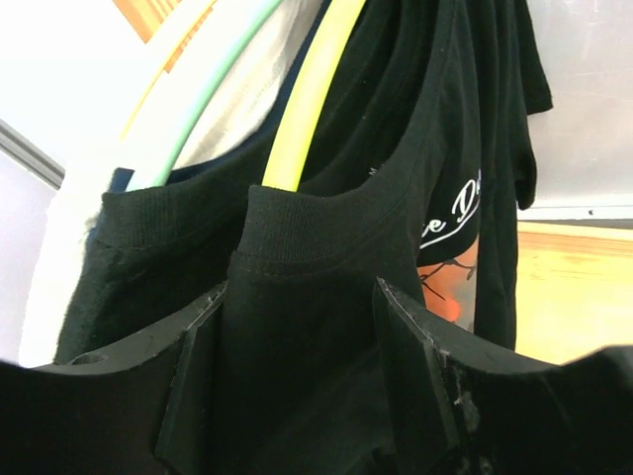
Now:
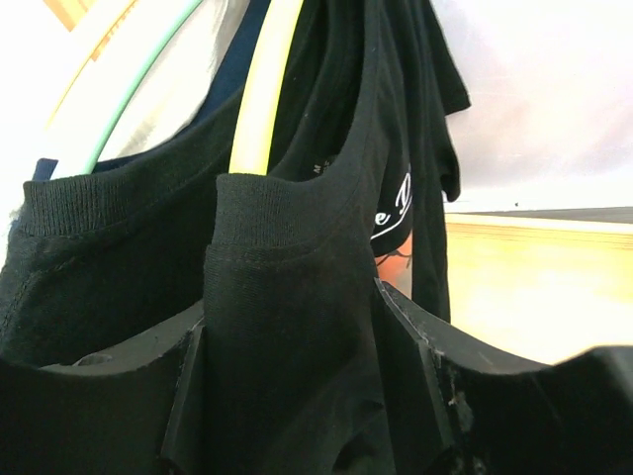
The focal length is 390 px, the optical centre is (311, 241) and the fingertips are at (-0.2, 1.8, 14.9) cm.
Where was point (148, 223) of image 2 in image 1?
[218, 235]
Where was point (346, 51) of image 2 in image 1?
[415, 51]
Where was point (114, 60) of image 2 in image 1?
[185, 73]
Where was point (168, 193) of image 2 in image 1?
[236, 203]
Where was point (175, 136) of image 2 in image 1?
[243, 143]
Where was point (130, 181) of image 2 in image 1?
[200, 192]
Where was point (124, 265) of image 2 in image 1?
[193, 279]
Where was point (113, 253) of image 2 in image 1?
[183, 266]
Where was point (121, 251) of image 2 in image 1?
[191, 264]
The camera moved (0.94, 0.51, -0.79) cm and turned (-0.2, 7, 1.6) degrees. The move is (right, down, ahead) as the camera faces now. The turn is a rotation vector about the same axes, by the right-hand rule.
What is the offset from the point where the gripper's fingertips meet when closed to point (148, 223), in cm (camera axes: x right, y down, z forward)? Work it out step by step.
Match in image 1: (218, 235)
Lens distortion: small
Corrected for the turn = (218, 235) rotated by (0.2, -7, -1.6) degrees = (166, 237)
Shift in x = 166 - 148 = 18 px
Pixels from centre = 166 - 311 = -145 px
Depth = (focal length * move right - pixels from centre * move ahead) / shift = (390 * 0.94 - (-145) * (-0.79)) / 18 = (366.6 - 114.55) / 18 = 252.05 / 18 = 14.0 cm
Right of the camera = (x - centre x) * depth / focal length = (148 - 311) * 14.0 / 390 = -5.9 cm
Down from the camera = (y - centre y) * depth / focal length = (223 - 241) * 14.0 / 390 = -0.6 cm
From the fingertips = (right, down, depth) - fingertips = (-5.9, -0.6, 14.0) - (-0.2, 1.8, 14.9) = (-5.7, -2.4, -0.9) cm
Is that point where the fingertips would close? no
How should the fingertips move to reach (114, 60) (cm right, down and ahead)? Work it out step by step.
Match in image 1: (185, 73)
Lens distortion: small, but the shift is too small to rely on once the turn is undone
Depth by eye: about 14.3 cm
Right of the camera = (x - centre x) * depth / focal length = (114 - 311) * 14.3 / 390 = -7.2 cm
Down from the camera = (y - centre y) * depth / focal length = (60 - 241) * 14.3 / 390 = -6.6 cm
From the fingertips = (right, down, depth) - fingertips = (-7.2, -6.6, 14.3) - (-0.2, 1.8, 14.9) = (-7.0, -8.4, -0.6) cm
Is that point where the fingertips would close? no
